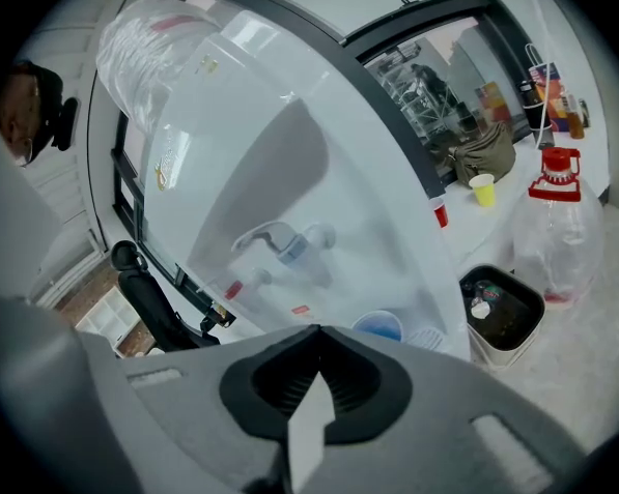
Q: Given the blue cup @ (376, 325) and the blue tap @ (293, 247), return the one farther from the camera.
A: Given the blue cup @ (376, 325) and the blue tap @ (293, 247), the farther one from the lens is the blue cup.
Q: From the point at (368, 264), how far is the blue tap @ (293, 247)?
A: Measured in 3D, the distance from the point at (368, 264) to the blue tap @ (293, 247) is 0.088 m.
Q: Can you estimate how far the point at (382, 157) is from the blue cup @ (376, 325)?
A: Straight-line distance, the blue cup @ (376, 325) to the point at (382, 157): 0.190 m.
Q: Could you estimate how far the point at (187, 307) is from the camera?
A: The depth at the point at (187, 307) is 1.738 m.
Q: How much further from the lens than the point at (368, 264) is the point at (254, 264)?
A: The extra depth of the point at (254, 264) over the point at (368, 264) is 0.050 m.
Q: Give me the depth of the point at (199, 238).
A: Along the camera's viewing axis, the point at (199, 238) is 0.160 m out.
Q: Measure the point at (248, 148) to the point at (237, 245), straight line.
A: The straight-line distance between the point at (248, 148) and the point at (237, 245) is 0.127 m.
